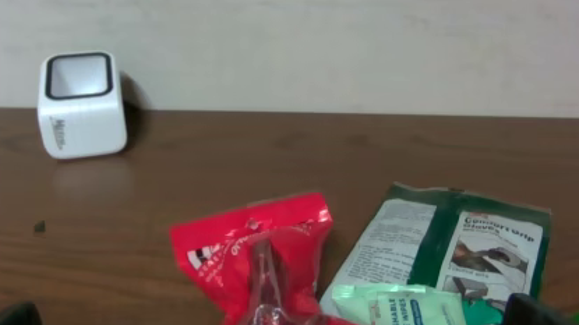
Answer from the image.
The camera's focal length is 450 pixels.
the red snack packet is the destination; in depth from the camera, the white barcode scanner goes closer
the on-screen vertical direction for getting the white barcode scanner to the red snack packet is down
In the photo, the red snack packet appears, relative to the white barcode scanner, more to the right.
